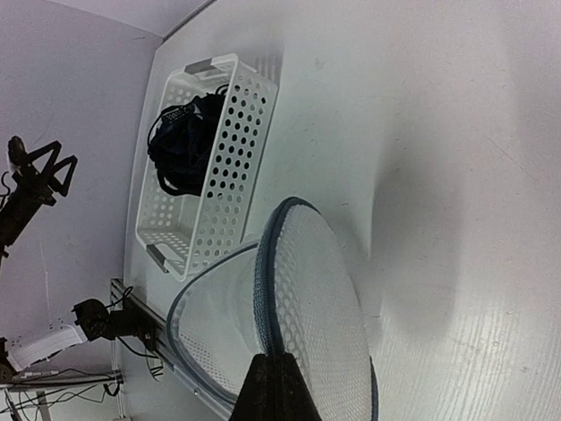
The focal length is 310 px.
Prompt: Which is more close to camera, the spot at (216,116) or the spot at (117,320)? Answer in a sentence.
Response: Between the spot at (216,116) and the spot at (117,320), the one more in the foreground is the spot at (216,116).

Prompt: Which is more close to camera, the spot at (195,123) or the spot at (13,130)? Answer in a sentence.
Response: Between the spot at (195,123) and the spot at (13,130), the one more in the foreground is the spot at (195,123).

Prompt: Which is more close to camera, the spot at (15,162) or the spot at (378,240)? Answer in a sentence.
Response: Between the spot at (15,162) and the spot at (378,240), the one more in the foreground is the spot at (378,240).

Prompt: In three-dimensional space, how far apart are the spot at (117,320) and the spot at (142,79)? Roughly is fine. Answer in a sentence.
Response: As the crow flies, the spot at (117,320) to the spot at (142,79) is 66 centimetres.

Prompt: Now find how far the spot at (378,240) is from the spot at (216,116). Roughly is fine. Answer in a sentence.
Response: Taking depth into account, the spot at (216,116) and the spot at (378,240) are 27 centimetres apart.

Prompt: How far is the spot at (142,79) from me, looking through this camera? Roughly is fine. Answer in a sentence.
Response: The spot at (142,79) has a depth from the camera of 79 centimetres.

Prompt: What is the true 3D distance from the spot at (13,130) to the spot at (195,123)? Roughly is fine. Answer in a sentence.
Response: The straight-line distance between the spot at (13,130) and the spot at (195,123) is 58 centimetres.

